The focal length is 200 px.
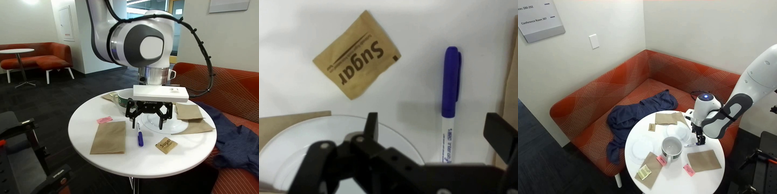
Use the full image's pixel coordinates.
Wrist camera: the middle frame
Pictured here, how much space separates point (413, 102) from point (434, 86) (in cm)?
2.5

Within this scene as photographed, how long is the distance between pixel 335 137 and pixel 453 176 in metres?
0.135

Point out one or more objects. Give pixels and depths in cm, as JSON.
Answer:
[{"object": "sugar packet", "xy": [358, 57], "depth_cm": 17.3}, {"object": "marker", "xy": [450, 88], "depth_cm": 17.5}, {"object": "white plate", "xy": [327, 132], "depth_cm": 19.3}]

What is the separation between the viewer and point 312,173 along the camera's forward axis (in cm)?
8.8

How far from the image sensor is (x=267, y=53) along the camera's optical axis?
0.562 feet

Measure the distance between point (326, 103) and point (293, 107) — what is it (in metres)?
0.030

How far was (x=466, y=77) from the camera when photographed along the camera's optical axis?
0.598 ft

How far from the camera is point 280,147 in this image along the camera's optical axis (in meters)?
0.196

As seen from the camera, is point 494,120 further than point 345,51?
No

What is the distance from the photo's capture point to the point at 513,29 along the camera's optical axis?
169mm

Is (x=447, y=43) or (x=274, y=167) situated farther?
(x=274, y=167)

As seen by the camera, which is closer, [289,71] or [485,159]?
[289,71]

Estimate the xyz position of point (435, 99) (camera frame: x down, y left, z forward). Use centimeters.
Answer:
(0.2, -4.5, 18.8)

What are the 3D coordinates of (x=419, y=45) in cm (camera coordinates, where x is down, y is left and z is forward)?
(-4.5, -2.7, 17.2)

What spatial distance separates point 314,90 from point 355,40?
5.9cm

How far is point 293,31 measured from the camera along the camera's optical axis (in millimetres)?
166

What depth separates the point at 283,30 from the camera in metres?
0.166

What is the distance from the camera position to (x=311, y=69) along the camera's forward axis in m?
0.177
